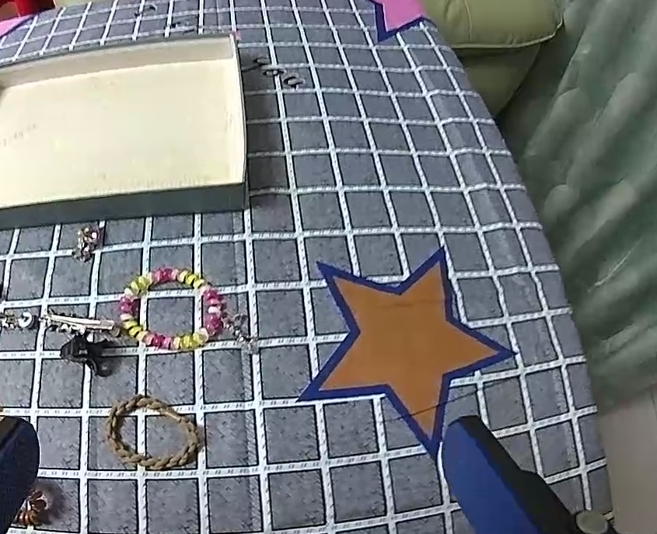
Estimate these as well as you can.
[request] what depth is the spot at pixel column 234, row 375 at
[reply] About 313 mm
[request] Compared to the spot at pixel column 375, row 528, how much farther from the lens is the spot at pixel column 349, row 289?
[reply] About 83 mm
[request] Which sits closer to the camera, the spot at pixel column 522, row 515 or the spot at pixel column 258, row 134, in this frame?
[reply] The spot at pixel column 522, row 515
[request] Estimate the true distance between the spot at pixel column 221, row 127 and the spot at pixel column 234, row 375.
[reply] About 234 mm
[request] Please compute the straight-line distance between the spot at pixel column 349, row 289 and the spot at pixel column 522, row 515.
[reply] About 283 mm
[request] Check whether the distance from the camera to the spot at pixel column 221, row 127 is below 900 mm. Write 1 for yes and 0 for no.
[reply] 1
[request] Distance of the spot at pixel column 333, row 95 from camera < 710 mm? Write 1 for yes and 0 for no.
[reply] 1
